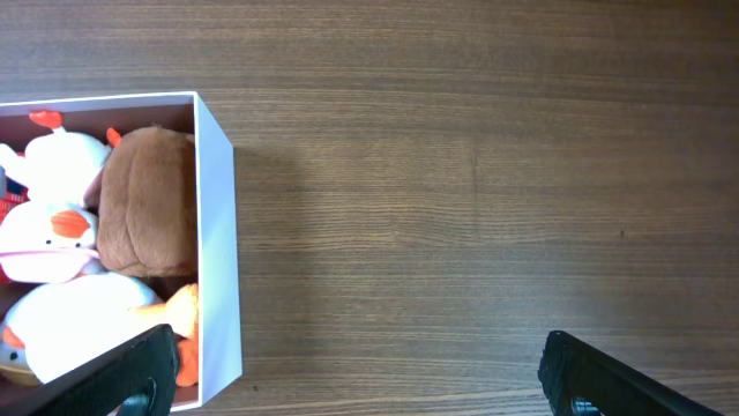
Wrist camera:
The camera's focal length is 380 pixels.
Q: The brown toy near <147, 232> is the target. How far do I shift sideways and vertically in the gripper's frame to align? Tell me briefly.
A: Shift 5.4 inches left and 1.6 inches down.
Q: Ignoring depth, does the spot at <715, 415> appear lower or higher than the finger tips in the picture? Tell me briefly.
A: In the picture, the spot at <715, 415> appears lower than the finger tips.
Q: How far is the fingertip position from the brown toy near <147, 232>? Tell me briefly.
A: The fingertips are 7.6 inches from the brown toy near <147, 232>.
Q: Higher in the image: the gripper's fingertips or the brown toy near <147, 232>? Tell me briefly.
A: In the image, the brown toy near <147, 232> appears higher than the gripper's fingertips.
